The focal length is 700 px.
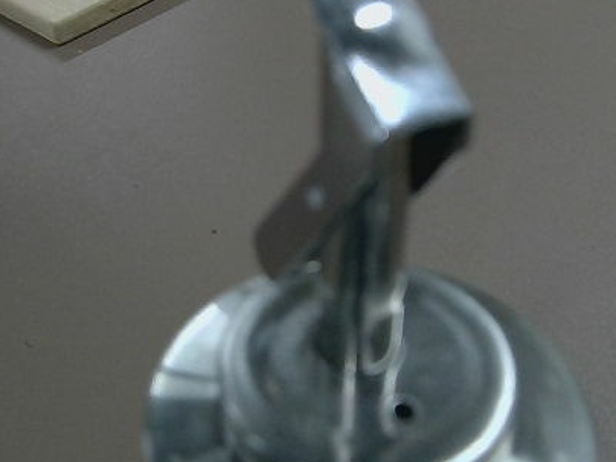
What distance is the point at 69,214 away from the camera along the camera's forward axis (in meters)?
0.342

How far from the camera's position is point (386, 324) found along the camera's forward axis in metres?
0.141

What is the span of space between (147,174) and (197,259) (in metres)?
0.069

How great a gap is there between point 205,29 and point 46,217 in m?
0.189

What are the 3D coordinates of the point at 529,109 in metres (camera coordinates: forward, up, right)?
(0.396, 0.068, 0.123)

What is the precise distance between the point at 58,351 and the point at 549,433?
20.0 cm

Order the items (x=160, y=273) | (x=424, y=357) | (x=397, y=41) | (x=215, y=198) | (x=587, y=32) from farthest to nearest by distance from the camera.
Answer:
(x=587, y=32) > (x=215, y=198) > (x=160, y=273) > (x=424, y=357) > (x=397, y=41)

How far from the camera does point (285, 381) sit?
0.145 meters

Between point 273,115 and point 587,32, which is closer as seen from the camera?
point 273,115

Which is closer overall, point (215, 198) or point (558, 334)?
point (558, 334)

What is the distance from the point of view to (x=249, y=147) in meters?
0.377

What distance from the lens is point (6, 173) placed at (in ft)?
1.195

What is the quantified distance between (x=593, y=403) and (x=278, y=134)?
203mm

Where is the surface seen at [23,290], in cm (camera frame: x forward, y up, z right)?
(30.8, -2.6, -12.6)

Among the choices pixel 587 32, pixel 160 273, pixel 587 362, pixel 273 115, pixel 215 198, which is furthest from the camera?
pixel 587 32

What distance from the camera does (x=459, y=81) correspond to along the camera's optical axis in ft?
1.367

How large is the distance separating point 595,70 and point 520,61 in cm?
4.3

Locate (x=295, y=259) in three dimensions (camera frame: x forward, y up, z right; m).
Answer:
(0.147, -0.006, -0.003)

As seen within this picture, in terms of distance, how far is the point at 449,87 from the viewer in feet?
0.382

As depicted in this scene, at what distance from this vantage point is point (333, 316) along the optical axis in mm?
140

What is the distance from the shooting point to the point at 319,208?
5.16 inches

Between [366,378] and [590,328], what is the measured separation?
0.585 ft

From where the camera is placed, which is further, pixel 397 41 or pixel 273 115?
pixel 273 115
